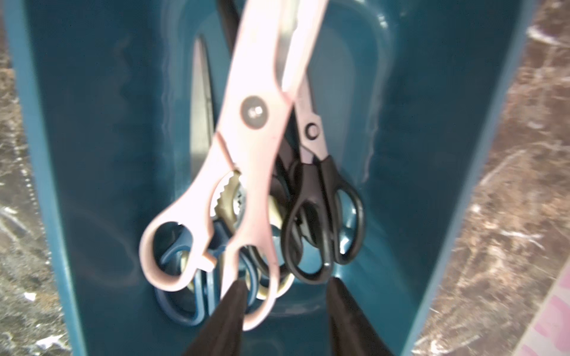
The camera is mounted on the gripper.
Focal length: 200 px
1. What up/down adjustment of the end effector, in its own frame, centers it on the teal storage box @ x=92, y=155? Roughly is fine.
6 cm up
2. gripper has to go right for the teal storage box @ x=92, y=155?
No
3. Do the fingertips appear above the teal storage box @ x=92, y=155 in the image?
No
